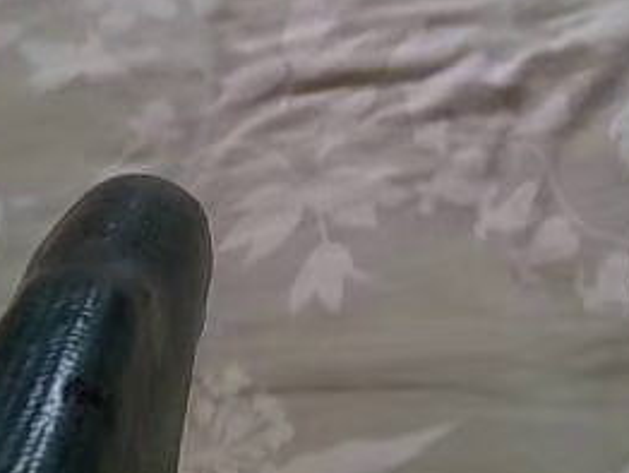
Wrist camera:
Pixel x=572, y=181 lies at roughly 37.9 cm from the camera.
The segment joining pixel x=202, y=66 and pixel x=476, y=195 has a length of 15.2 cm.
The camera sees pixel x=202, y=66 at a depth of 45.6 cm.
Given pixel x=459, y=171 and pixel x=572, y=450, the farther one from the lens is pixel x=459, y=171.
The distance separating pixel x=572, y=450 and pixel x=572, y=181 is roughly 10.9 cm.
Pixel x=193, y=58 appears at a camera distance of 45.9 cm.
